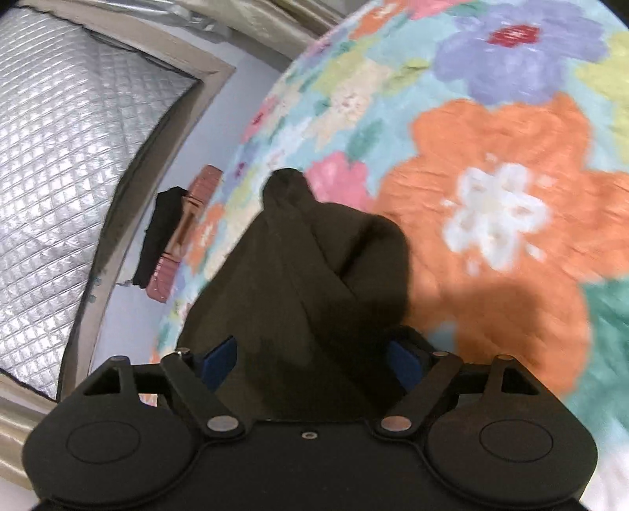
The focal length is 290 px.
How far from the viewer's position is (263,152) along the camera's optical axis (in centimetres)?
49.7

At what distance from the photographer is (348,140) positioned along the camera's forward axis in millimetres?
257

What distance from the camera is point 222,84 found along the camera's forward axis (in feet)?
3.429

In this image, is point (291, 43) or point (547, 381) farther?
point (291, 43)

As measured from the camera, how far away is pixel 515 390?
6.6 cm

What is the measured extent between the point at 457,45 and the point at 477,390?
0.250m

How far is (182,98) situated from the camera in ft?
3.128

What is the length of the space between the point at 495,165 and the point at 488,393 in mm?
110

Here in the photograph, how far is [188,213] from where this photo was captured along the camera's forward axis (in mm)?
770

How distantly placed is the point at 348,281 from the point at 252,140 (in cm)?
59.1

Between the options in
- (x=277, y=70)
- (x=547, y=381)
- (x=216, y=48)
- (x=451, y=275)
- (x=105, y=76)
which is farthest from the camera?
(x=277, y=70)

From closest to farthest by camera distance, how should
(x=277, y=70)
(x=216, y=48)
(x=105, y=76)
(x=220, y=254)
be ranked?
(x=220, y=254), (x=105, y=76), (x=216, y=48), (x=277, y=70)

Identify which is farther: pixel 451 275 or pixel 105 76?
pixel 105 76

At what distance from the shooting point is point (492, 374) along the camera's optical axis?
69 mm

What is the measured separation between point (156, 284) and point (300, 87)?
0.611 m

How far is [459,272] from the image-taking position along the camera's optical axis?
11.6 cm

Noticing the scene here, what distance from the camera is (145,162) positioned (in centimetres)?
92.2

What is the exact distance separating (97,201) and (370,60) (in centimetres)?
92.9

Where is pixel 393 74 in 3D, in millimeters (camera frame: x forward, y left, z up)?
(232, -84, 197)

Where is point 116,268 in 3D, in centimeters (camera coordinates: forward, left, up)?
(90.3, 70.5, 1.8)

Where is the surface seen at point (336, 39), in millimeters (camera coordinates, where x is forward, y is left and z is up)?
(470, -58, 494)

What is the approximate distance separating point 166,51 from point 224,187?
91.0 centimetres

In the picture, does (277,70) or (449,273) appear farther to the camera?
(277,70)
